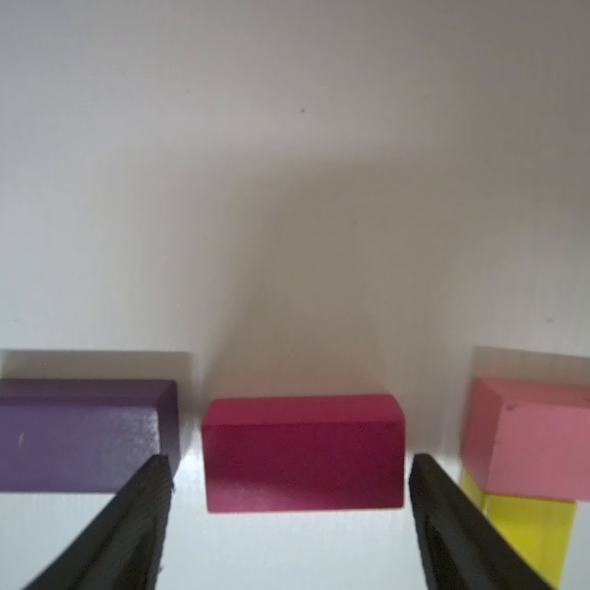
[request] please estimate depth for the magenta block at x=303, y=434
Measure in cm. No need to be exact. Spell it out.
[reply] nine centimetres
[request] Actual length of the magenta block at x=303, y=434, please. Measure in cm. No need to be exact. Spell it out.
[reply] six centimetres
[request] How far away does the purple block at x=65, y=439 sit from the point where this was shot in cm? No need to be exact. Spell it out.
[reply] ten centimetres
